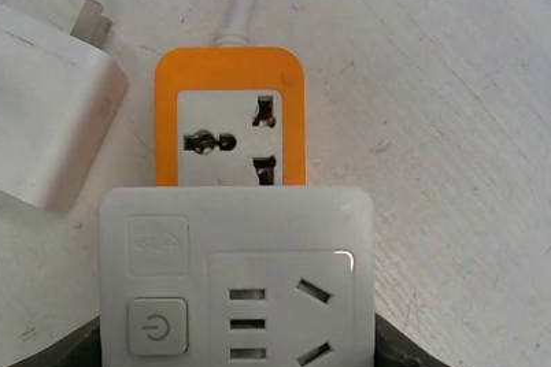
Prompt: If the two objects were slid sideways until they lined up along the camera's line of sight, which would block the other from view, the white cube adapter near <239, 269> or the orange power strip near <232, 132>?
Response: the white cube adapter

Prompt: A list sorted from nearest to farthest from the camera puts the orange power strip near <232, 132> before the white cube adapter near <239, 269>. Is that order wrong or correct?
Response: wrong

